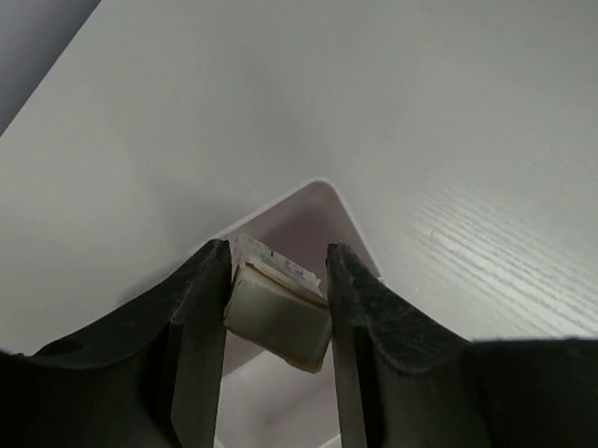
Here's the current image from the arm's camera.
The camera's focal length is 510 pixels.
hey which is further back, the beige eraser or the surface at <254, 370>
The surface at <254, 370>
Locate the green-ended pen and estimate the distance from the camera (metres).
There isn't a green-ended pen in this view.
